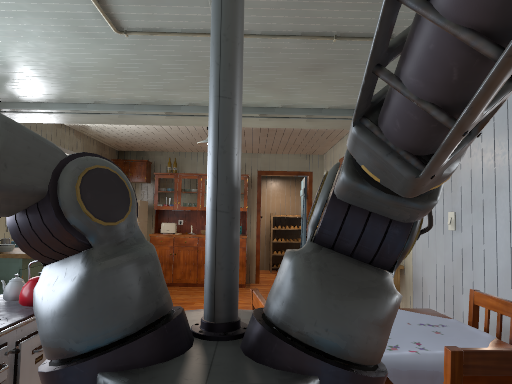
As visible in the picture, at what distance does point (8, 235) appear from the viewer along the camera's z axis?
3.947 metres

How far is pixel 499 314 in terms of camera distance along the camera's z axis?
161.4 centimetres

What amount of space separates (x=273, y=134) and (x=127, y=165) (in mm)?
2842

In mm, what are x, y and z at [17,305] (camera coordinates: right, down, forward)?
(-1250, 595, 2001)

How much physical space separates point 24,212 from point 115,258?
12.7 centimetres

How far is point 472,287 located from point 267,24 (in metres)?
1.864

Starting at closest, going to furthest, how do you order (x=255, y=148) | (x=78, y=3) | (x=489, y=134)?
1. (x=78, y=3)
2. (x=489, y=134)
3. (x=255, y=148)

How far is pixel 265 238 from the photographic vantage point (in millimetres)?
8715

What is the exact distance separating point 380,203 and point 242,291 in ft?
19.644

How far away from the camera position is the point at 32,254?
1.621 feet

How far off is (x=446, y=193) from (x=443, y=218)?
173mm

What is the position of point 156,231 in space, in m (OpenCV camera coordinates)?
(-1.785, 0.709, 6.849)

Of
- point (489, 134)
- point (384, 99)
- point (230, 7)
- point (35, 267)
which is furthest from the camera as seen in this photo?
point (35, 267)

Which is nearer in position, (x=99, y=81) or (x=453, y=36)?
(x=453, y=36)

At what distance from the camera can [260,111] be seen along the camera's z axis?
9.133 ft

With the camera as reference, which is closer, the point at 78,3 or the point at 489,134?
the point at 78,3

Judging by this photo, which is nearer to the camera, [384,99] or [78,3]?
[384,99]

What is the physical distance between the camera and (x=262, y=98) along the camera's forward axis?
102.06 inches

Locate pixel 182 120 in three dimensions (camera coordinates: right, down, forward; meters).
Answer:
(-0.570, -0.554, 2.960)

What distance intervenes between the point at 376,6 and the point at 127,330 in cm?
145.4

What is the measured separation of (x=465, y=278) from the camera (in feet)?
7.571

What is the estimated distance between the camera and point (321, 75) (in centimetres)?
215.7

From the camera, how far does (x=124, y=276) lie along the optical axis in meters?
0.460
